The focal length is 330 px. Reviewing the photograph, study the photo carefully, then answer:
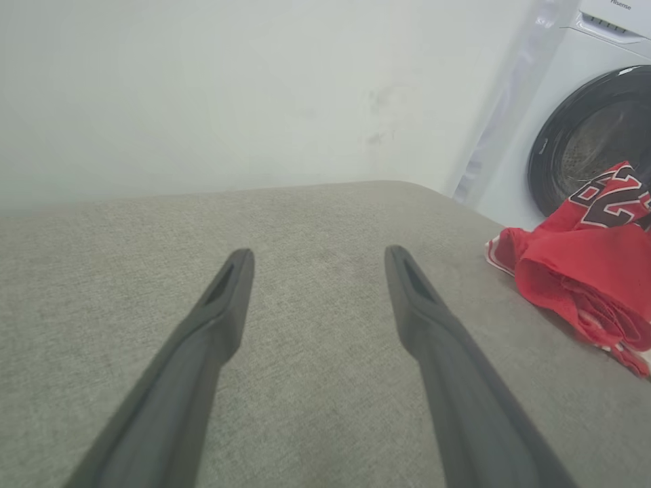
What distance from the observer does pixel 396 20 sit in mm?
617

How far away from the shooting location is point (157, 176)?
50.1 centimetres

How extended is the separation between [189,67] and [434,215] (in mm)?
396

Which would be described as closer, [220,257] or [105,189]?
[220,257]

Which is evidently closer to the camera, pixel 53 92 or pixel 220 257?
pixel 220 257

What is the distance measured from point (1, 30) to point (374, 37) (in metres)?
0.540

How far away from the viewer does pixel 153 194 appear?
510 mm

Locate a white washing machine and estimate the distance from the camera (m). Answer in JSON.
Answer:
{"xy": [620, 128], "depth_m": 0.897}

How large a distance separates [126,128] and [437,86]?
0.678 metres

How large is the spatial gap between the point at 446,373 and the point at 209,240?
0.798ft

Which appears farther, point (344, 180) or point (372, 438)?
point (344, 180)

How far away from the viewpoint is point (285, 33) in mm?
504

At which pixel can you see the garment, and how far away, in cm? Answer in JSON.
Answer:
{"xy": [586, 271], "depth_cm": 29.0}

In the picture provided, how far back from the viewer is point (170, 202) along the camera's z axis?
0.333 meters

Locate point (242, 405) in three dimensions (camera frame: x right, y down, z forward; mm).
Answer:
(-40, 77, 161)

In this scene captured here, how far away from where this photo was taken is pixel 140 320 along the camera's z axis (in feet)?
0.623

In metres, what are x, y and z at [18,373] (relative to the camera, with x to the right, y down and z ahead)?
(-0.138, 0.058, 0.148)

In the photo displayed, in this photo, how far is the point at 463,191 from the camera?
3.664ft

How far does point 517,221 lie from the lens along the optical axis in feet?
3.481
